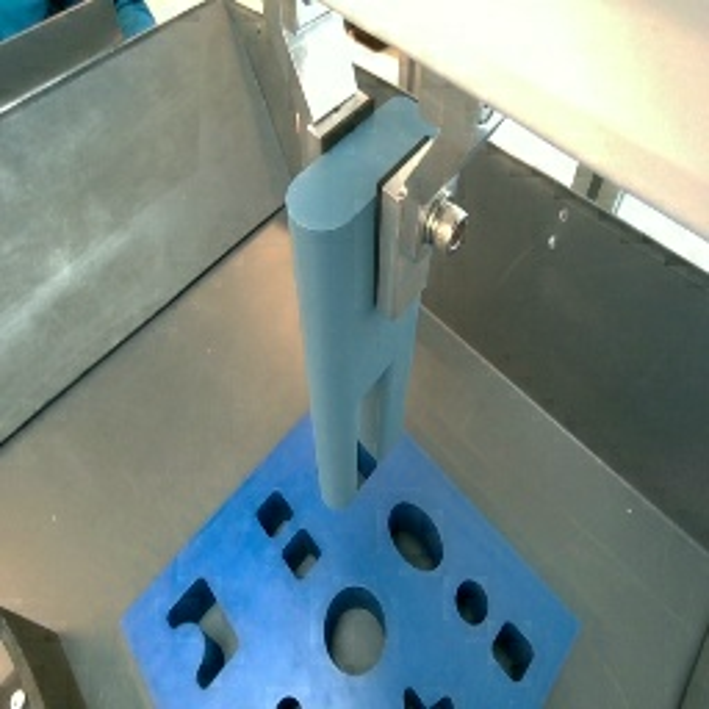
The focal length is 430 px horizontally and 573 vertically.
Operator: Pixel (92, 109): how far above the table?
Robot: ~13.5 centimetres
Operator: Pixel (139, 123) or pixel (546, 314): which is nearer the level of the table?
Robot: pixel (546, 314)
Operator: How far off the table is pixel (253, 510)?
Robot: ~4.9 centimetres
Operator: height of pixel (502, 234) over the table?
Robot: ~10.0 centimetres
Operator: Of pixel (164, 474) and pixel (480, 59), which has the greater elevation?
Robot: pixel (480, 59)
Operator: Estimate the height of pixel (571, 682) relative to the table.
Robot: ~0.0 centimetres
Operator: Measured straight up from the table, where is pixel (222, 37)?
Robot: ~13.2 centimetres
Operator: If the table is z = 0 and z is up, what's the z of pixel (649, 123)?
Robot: ~33.6 centimetres
